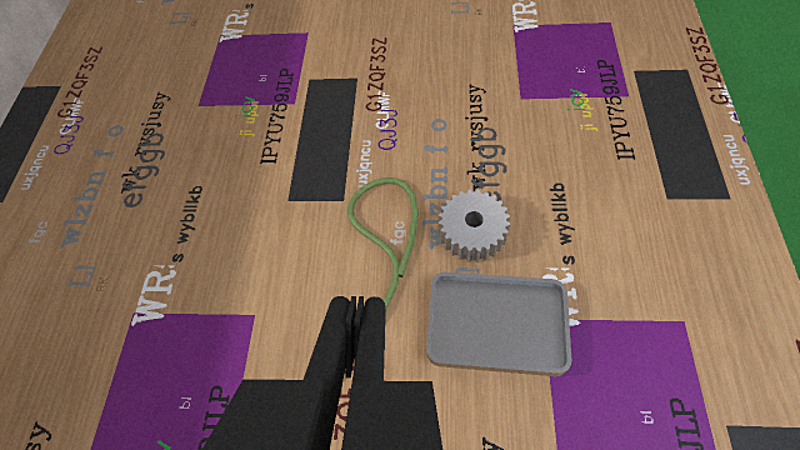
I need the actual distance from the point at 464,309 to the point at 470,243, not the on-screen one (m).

0.053

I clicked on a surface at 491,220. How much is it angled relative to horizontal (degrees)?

0

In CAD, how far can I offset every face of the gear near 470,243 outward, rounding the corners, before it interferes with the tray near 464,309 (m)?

0.015

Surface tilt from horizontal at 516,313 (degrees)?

0

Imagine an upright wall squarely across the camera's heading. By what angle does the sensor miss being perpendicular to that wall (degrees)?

29

